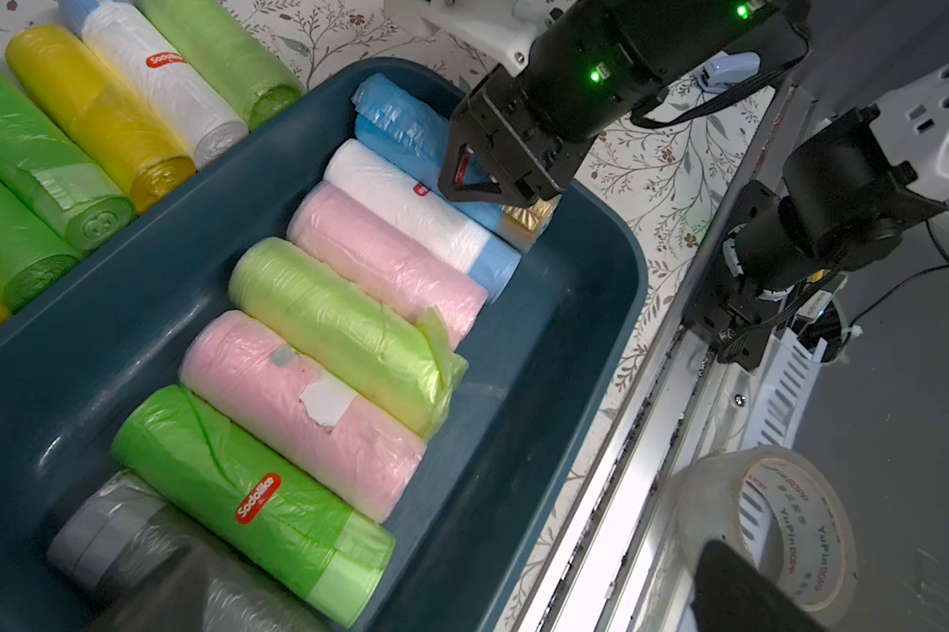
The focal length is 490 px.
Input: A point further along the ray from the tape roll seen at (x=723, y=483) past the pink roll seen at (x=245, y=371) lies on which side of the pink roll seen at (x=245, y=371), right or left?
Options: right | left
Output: left
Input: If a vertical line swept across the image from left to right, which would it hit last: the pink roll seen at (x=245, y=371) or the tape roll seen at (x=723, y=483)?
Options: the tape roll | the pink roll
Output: the tape roll
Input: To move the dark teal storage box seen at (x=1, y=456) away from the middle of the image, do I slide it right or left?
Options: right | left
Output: left
